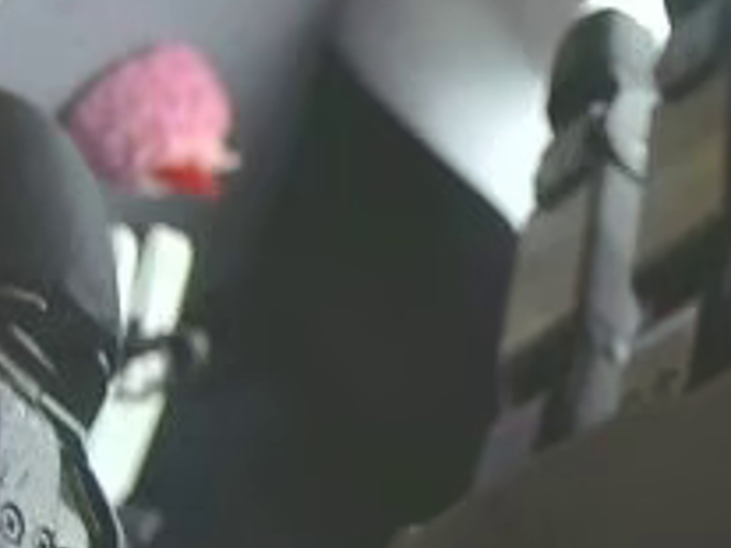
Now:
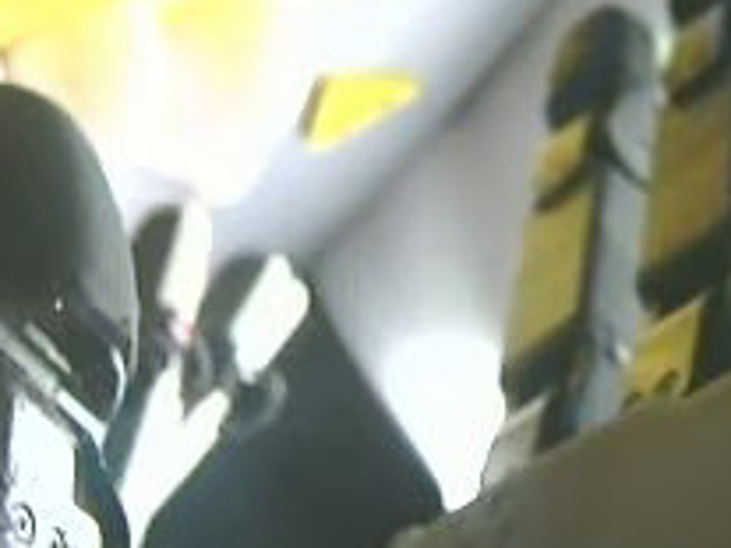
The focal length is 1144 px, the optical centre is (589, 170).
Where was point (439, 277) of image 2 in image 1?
[445, 11]
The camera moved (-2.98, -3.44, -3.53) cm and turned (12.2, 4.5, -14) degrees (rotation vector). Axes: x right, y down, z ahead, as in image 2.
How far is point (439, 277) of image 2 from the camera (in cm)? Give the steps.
In image 1: (445, 11)
Lens distortion: small
Corrected for the turn = (445, 11) rotated by (-12.2, -4.5, 14) degrees = (368, 212)
Shift in x = 368 - 439 = -71 px
Pixels from centre = 368 - 589 = -221 px
Depth = (focal length * move right - pixels from centre * move ahead) / shift = (1144 * (-2.98) - (-221) * (-3.53)) / (-71) = (-3409.12 - 780.13) / (-71) = -4189.25 / (-71) = 59.0 cm
